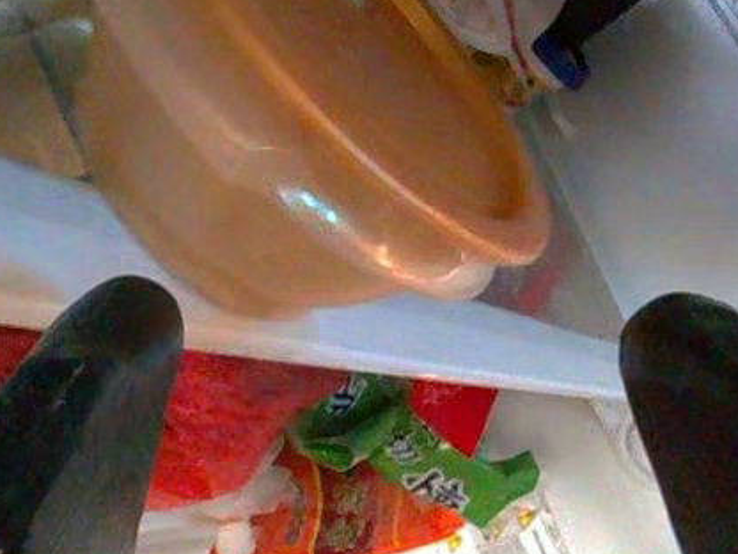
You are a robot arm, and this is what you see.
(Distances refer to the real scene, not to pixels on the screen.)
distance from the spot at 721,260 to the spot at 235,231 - 39.4 cm.
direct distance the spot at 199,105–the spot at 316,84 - 2.1 cm.
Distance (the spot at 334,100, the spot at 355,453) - 26.0 cm.
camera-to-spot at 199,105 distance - 12.1 cm.
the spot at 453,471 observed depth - 44.5 cm.
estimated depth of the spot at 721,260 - 45.4 cm.
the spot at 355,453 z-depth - 35.7 cm.
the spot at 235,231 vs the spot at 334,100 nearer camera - The spot at 334,100.
